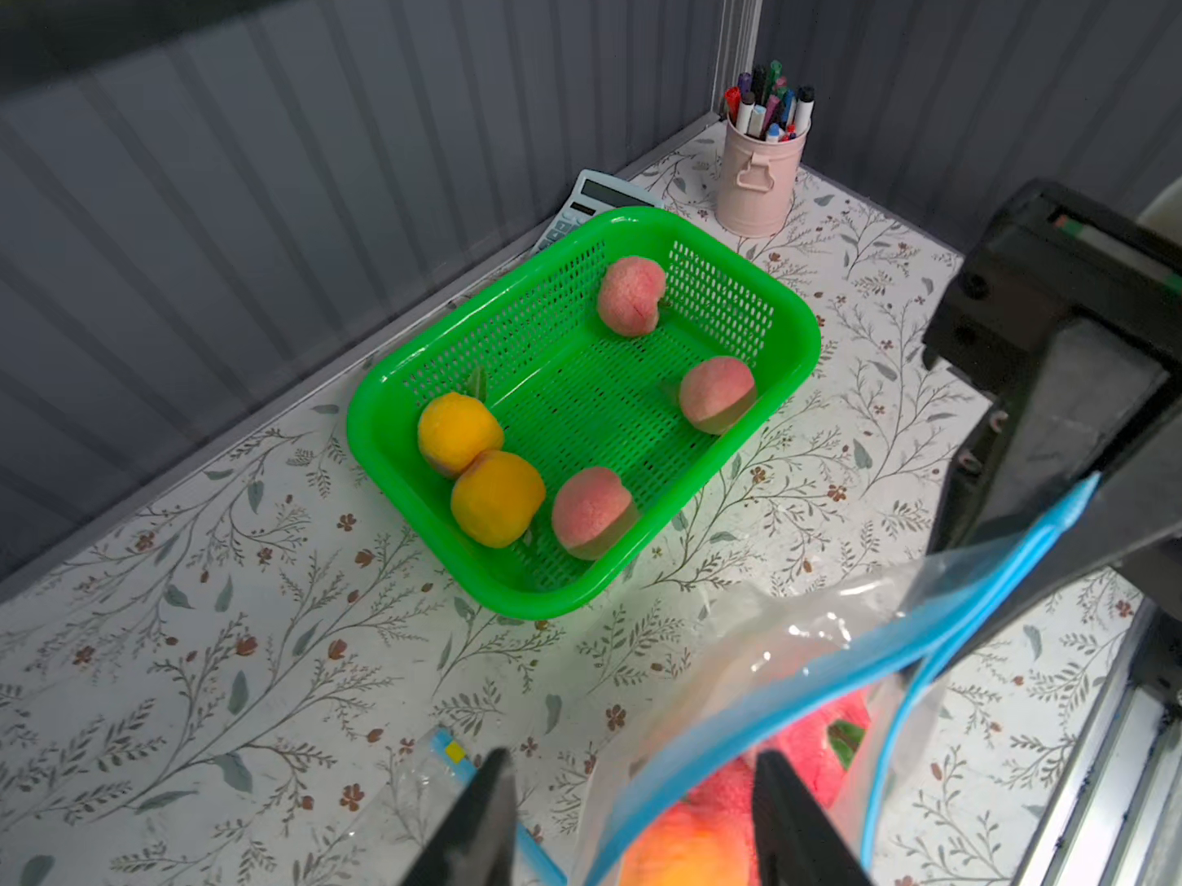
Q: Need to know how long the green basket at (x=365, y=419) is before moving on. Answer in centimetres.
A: around 37.5 centimetres
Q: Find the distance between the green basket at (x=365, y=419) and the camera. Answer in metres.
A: around 0.435 metres
